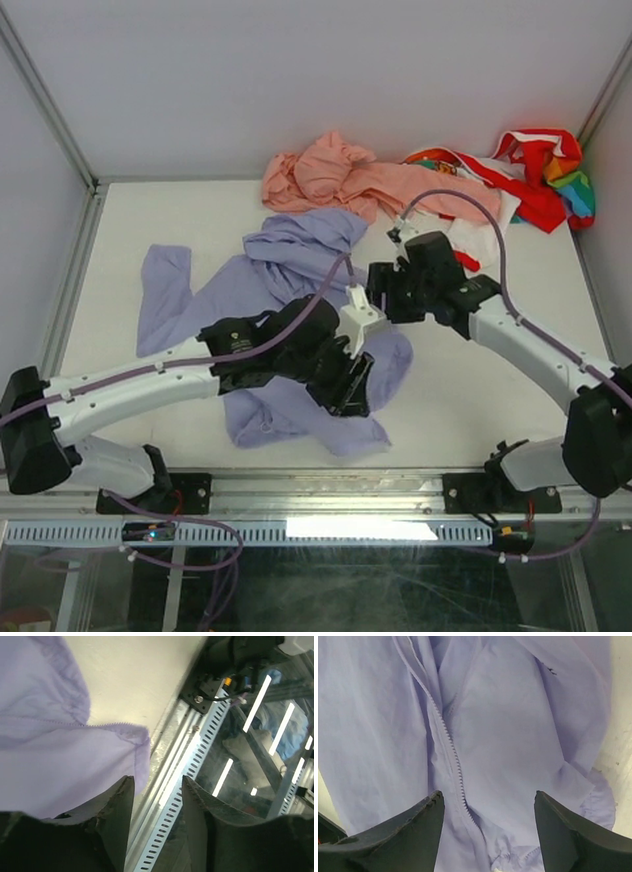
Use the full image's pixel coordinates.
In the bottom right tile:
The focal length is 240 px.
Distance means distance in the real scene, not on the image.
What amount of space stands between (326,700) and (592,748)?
34.3 cm

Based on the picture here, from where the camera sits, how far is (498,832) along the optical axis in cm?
26.1

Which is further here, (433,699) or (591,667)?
(433,699)

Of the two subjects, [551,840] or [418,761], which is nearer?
[551,840]

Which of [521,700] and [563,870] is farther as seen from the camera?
[521,700]

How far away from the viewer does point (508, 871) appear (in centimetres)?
28.2

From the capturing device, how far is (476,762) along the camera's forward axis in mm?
230

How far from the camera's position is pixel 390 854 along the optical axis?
70 millimetres

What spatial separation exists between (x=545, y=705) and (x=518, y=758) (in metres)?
0.052

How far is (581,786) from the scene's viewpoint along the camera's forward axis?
0.202m

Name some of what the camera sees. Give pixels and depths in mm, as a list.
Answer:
- lavender jacket (503, 728): 220 mm

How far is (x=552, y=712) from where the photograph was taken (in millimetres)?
217

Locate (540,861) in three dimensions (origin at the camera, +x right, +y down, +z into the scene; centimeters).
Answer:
(7.2, 11.9, 25.5)

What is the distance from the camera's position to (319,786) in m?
0.453

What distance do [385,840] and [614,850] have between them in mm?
64

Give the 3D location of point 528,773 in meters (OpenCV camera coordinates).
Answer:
(0.049, 0.018, 0.214)

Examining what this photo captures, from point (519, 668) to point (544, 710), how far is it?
4.2 centimetres

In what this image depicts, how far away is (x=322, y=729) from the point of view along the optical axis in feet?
1.142
